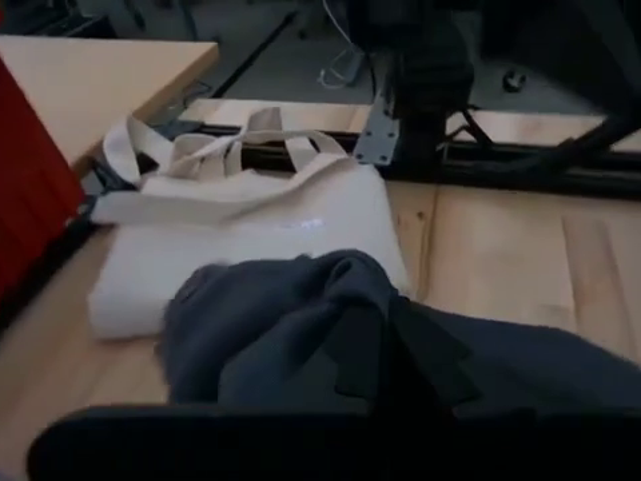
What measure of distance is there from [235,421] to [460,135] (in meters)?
0.585

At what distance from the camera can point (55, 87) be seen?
0.789m

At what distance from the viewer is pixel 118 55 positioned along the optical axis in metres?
0.878

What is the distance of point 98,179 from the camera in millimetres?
607

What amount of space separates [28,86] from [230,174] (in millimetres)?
514

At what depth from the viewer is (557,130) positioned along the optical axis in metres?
0.579

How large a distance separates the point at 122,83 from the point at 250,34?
320.5cm

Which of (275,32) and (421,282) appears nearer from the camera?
(421,282)

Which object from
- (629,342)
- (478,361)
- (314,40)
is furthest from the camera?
(314,40)

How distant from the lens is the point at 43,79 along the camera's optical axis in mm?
822

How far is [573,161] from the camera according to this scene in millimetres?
469

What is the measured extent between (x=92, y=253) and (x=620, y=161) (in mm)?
632

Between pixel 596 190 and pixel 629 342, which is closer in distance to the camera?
pixel 629 342

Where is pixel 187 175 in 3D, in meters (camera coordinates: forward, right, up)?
(0.545, -0.163, 0.080)

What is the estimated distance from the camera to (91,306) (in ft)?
1.296

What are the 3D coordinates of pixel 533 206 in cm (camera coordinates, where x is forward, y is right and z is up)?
(47.9, 24.4, 3.9)

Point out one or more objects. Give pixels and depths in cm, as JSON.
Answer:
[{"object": "cream tote bag", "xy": [253, 229], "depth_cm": 46.3}]

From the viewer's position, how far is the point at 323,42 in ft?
10.972
